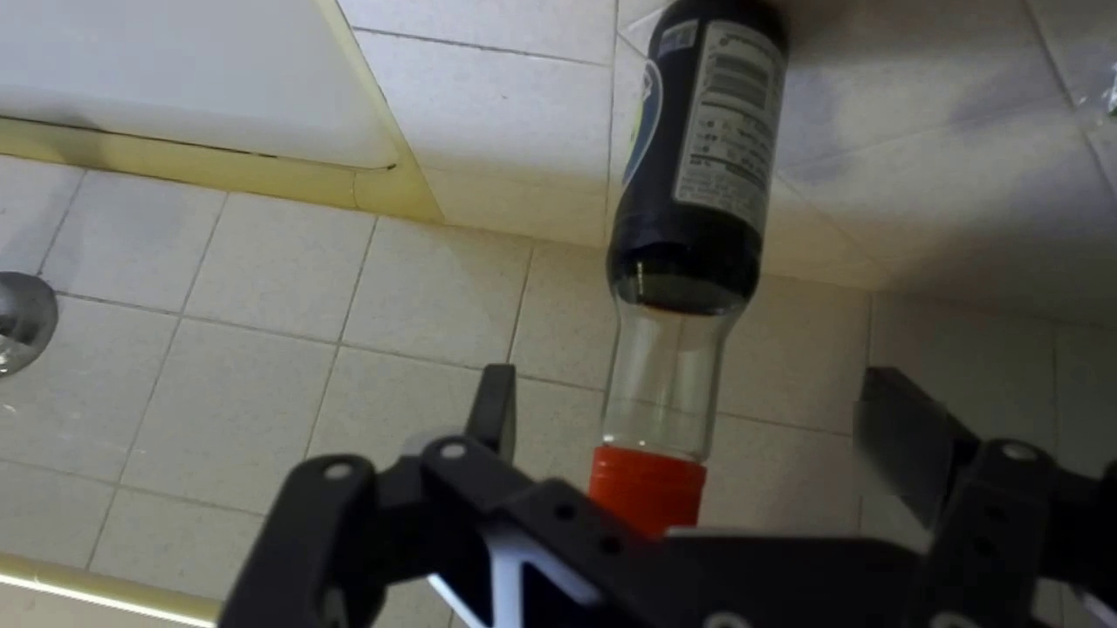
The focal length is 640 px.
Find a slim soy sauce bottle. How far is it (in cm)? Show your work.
Location: (685, 249)
Edges: (606, 254), (759, 274)
Size in pixels = sqrt((759 - 606)^2 + (274 - 254)^2) = 154 px
Real size ≈ 4.4 cm
Distance = focal length * real size / size in pixels = 640 * 4.4 / 154 = 18.3 cm
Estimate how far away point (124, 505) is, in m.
0.377
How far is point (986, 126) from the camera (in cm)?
24.0
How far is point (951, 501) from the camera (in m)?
0.095
